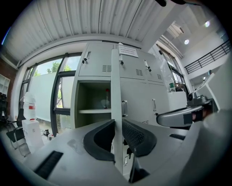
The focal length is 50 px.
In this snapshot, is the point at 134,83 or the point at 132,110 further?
the point at 134,83

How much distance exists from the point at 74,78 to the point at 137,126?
0.448 m

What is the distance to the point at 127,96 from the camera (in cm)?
38.3

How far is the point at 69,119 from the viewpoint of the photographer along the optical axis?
89.7 cm

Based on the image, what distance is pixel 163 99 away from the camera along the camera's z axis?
47.1 cm

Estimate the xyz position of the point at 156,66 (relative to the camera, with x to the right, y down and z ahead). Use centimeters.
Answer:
(51.3, -34.0, 57.0)

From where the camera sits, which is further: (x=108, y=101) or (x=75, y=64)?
(x=75, y=64)

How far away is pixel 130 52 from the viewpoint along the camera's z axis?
50.6 centimetres

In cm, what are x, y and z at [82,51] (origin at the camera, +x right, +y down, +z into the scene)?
(-95.7, -113.2, 114.8)

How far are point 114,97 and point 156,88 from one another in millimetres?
539

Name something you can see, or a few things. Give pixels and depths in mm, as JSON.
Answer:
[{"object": "small handle", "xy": [124, 108], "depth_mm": 355}, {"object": "bare shelf", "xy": [95, 111], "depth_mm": 322}]

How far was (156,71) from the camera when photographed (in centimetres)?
53.9

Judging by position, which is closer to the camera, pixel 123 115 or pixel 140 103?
pixel 123 115

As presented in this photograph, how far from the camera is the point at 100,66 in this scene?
1.289ft

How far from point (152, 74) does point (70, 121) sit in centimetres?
80.7

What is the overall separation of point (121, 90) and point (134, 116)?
207mm

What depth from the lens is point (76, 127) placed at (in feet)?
0.920

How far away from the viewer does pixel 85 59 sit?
34.9 cm
